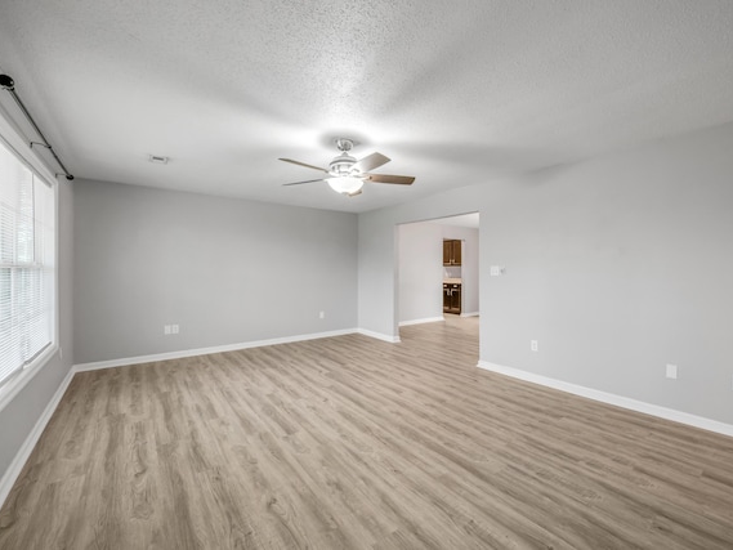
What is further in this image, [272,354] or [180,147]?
[272,354]

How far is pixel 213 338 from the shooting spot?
5385mm

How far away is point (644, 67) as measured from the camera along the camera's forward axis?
6.01ft

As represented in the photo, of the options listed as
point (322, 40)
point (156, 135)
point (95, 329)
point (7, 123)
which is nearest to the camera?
point (322, 40)

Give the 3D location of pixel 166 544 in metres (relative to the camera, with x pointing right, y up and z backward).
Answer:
(-0.93, -1.27, -1.62)

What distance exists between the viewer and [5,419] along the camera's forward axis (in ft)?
7.02

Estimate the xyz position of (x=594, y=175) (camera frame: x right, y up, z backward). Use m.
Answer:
(2.37, 1.03, -3.32)

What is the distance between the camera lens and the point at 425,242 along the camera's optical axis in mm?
8287

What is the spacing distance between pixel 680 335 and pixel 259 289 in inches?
216

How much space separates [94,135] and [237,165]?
1202 mm

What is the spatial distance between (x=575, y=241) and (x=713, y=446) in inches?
79.8

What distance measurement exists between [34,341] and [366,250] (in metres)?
4.85

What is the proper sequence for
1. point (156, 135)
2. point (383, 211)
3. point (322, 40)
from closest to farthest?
point (322, 40) → point (156, 135) → point (383, 211)

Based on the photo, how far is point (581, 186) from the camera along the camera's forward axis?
135 inches

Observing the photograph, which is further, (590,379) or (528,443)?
(590,379)

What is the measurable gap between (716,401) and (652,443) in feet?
2.50

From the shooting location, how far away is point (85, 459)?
2419mm

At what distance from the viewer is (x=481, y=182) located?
4.41m

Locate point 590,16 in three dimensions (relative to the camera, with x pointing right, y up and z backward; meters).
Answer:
(1.04, 1.20, -1.48)

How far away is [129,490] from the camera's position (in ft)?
6.74

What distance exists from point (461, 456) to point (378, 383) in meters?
1.66

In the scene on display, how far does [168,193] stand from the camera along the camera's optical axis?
5.01m

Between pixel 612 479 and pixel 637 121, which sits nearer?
pixel 612 479
